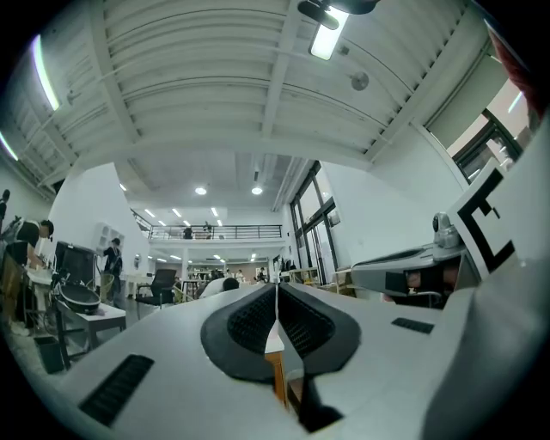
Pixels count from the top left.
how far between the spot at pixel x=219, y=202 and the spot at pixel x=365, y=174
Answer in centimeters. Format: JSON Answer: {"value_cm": 687.1}
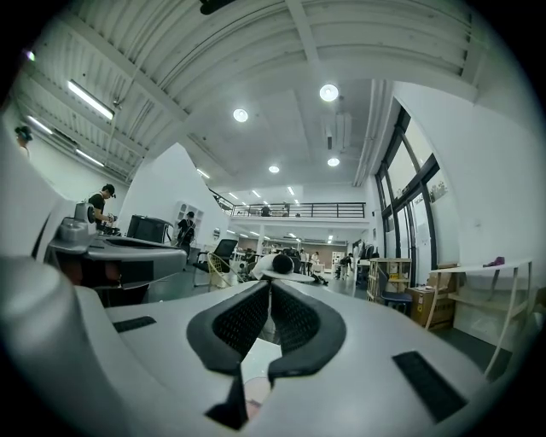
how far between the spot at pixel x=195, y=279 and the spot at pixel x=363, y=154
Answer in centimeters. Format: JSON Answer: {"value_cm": 629.1}
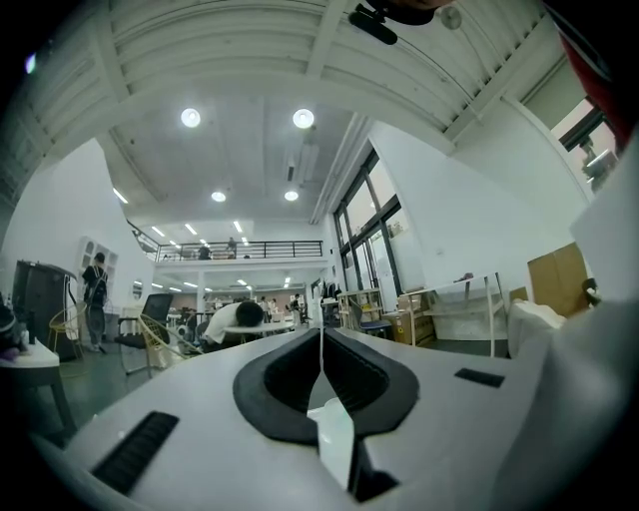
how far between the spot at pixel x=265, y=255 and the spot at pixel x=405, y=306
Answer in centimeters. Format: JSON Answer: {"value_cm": 512.4}
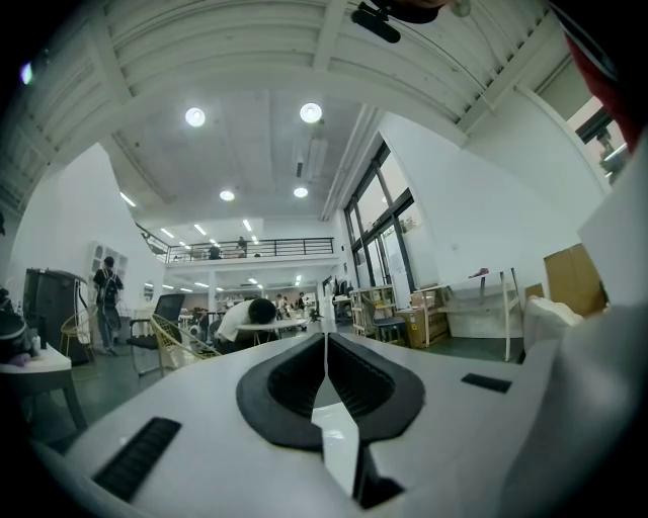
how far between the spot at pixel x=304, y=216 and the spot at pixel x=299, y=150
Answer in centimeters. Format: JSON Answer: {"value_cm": 331.7}
